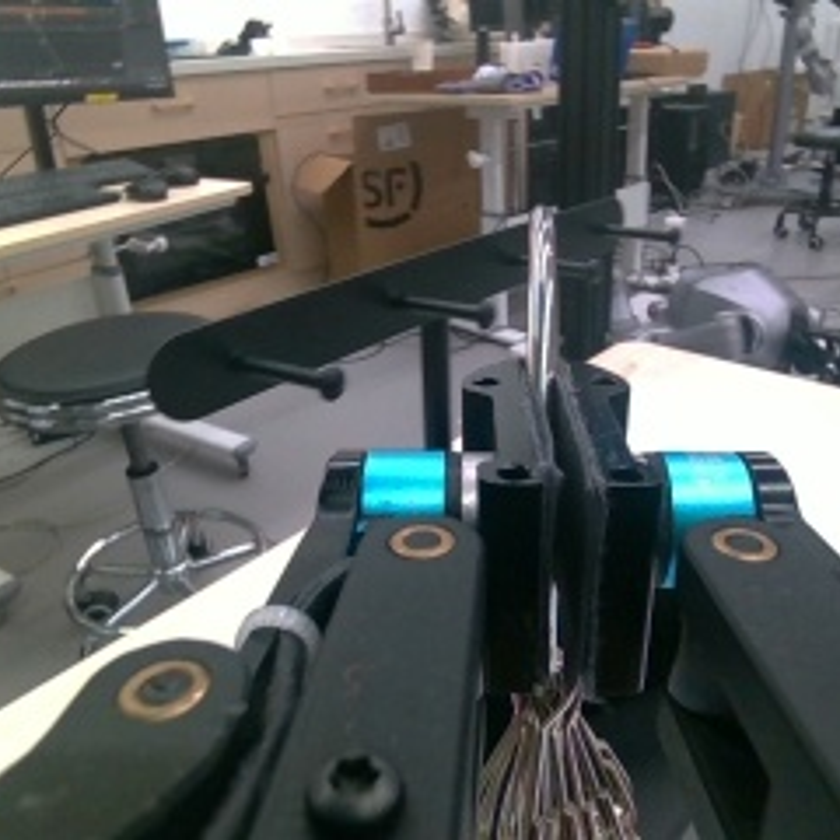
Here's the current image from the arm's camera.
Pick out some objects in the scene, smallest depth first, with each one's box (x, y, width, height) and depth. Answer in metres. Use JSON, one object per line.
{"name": "black computer mouse", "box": [126, 175, 42, 28], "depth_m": 1.435}
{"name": "black computer mouse", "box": [161, 164, 39, 22], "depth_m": 1.510}
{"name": "white standing desk", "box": [371, 77, 322, 249], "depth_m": 2.171}
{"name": "cardboard box", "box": [364, 66, 112, 28], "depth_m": 2.299}
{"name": "cardboard box", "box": [626, 46, 81, 31], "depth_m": 2.477}
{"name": "cardboard box", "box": [294, 108, 186, 172], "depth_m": 2.547}
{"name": "cardboard box", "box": [721, 70, 87, 80], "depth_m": 4.269}

